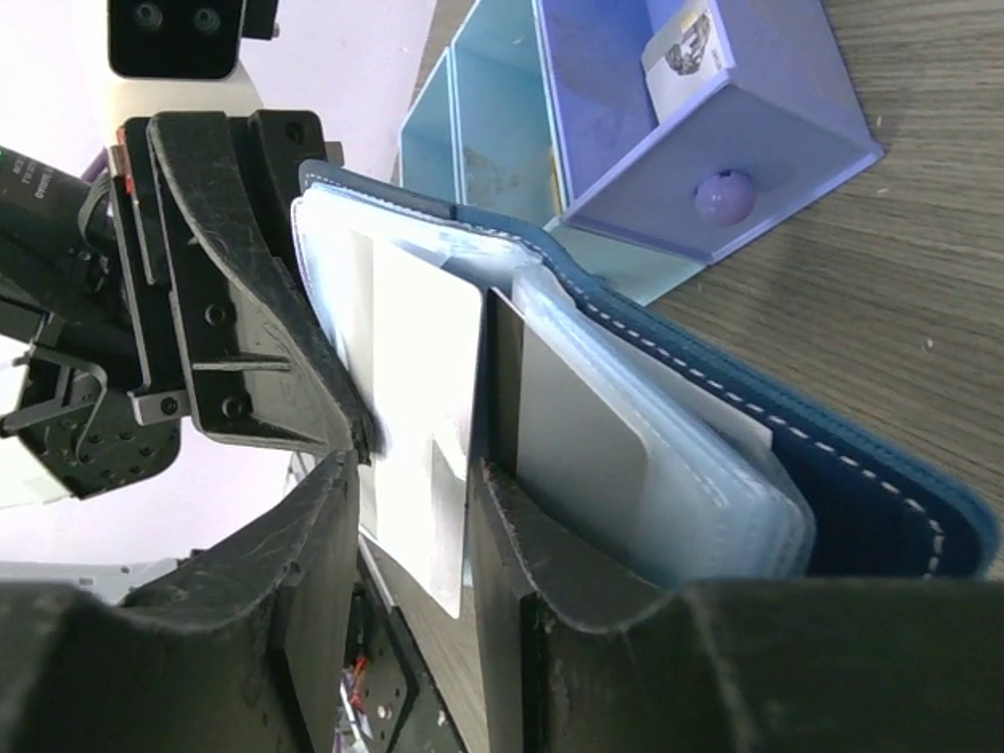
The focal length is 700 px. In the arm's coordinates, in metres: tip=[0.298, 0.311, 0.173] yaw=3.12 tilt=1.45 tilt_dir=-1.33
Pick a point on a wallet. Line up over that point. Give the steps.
Wallet: pixel (906, 525)
Spot straight below the gripper: (873, 532)
Error right in the picture ≈ 0.083 m
Error up in the picture ≈ -0.025 m
Picture right, in the arm's axes = (cos(yaw), sin(yaw)) = (cos(3.12), sin(3.12)) = (-1.000, 0.022)
Picture up, in the arm's axes = (-sin(yaw), cos(yaw)) = (-0.022, -1.000)
Move = error right × picture right + error up × picture up = 0.083 × (-1.000, 0.022) + (-0.025) × (-0.022, -1.000) = (-0.082, 0.027) m
New position = tip + move = (0.298, 0.311) + (-0.082, 0.027) = (0.216, 0.338) m
Length of the move = √((-0.082)² + 0.027²) = 0.086 m
Lined up to begin with (within 0.02 m)? 0.086 ≥ 0.02, so no
